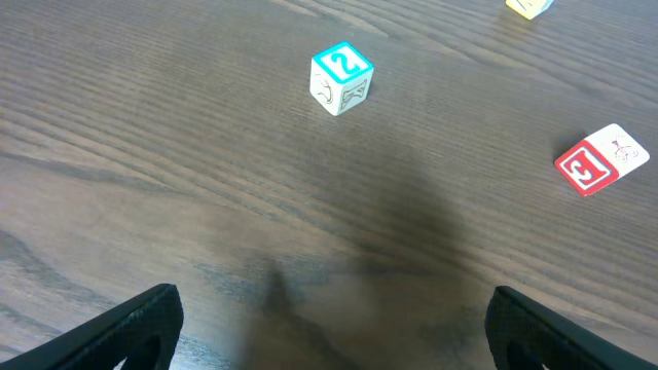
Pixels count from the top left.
Going by depth from the camera, is the point at (246, 71) the nearer one relative to the point at (120, 241)? -> no
Distance from the point at (151, 208) to the point at (597, 292)? -> about 25.7 centimetres
depth from camera for the point at (151, 208) -> about 18.6 centimetres
Which of the point at (597, 292) or the point at (275, 31) is the shorter distance from the camera? -> the point at (597, 292)
The point at (446, 303): more than 42 centimetres from the lens or not? -> no
Depth reading at the point at (581, 294)? -> about 18.7 centimetres
Could you work out the distance between the point at (275, 31) and the point at (581, 294)? -> about 27.1 centimetres
